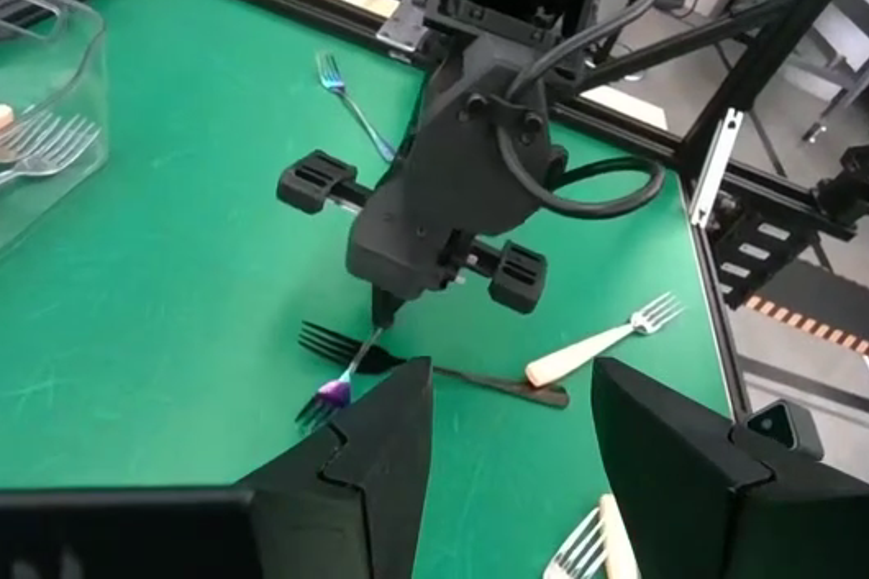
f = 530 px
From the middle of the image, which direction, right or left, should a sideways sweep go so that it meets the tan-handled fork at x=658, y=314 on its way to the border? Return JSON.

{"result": "right"}

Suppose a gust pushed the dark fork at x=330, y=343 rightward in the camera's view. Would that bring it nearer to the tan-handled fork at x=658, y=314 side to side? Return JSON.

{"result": "yes"}

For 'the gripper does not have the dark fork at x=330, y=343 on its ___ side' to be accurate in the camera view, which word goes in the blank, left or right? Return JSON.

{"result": "right"}

